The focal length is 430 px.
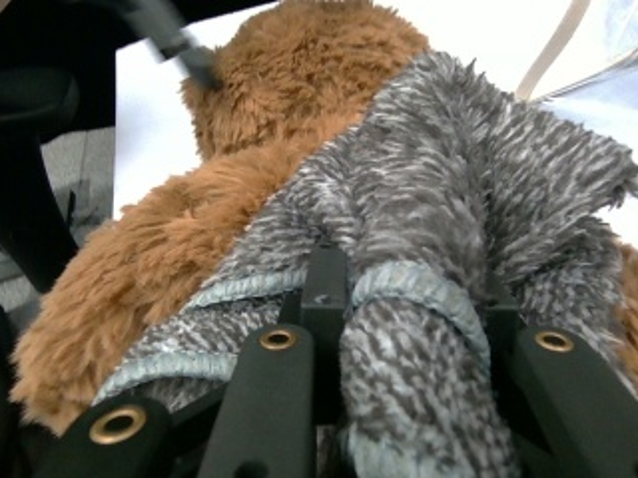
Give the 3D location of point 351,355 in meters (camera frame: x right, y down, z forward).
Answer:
(0.005, 0.018, 0.067)

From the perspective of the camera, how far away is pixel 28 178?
0.435 m

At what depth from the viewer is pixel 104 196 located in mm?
1410

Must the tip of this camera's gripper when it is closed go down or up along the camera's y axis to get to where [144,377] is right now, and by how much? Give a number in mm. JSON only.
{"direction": "down", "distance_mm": 19}

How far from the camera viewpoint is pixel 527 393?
0.062 metres

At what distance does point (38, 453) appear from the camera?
0.294m

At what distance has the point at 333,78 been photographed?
191 mm

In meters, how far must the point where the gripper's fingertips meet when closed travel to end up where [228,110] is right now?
0.117

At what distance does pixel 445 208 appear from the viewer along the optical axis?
0.082m

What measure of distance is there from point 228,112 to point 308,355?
0.493ft

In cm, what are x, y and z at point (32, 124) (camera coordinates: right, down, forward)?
(-23.6, -9.5, 37.2)

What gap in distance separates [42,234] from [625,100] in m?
0.556

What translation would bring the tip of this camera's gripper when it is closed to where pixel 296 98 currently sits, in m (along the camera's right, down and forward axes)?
(-0.026, -0.068, 0.077)

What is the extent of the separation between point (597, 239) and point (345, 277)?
6.0 centimetres

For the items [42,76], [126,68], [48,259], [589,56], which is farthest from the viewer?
[48,259]

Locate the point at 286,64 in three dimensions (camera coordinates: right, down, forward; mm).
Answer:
(-14, -77, 193)

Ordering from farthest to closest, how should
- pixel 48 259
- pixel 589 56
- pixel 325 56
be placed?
pixel 48 259 → pixel 589 56 → pixel 325 56

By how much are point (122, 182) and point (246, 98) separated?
0.618 ft

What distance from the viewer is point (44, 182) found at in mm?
455

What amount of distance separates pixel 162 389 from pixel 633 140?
1.027 ft

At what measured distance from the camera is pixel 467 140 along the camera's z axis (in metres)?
0.094

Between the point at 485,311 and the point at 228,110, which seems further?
the point at 228,110

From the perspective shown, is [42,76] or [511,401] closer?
[511,401]

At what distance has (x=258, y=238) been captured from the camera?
10.2cm

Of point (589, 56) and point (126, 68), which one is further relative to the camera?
point (126, 68)

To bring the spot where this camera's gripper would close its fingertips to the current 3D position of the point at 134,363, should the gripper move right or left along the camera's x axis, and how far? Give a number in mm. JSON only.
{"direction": "left", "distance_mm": 50}

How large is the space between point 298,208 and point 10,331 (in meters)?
0.366
